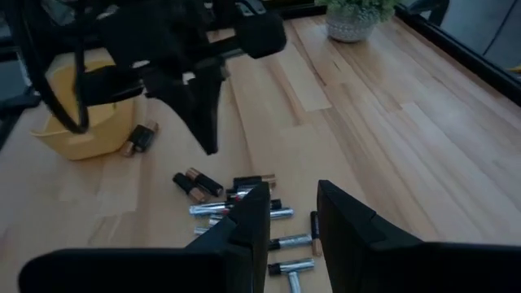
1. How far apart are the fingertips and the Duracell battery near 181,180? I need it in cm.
Around 21.9 centimetres, I'd say.
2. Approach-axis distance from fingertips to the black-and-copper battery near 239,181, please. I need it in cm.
The black-and-copper battery near 239,181 is 17.0 centimetres ahead.
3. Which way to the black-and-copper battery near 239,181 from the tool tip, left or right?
Left for the black-and-copper battery near 239,181.
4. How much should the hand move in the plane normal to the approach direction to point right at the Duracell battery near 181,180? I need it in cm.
It's 10.3 centimetres left and 8.5 centimetres down in the gripper's frame.
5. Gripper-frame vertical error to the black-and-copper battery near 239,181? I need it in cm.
Go 8.5 centimetres down.
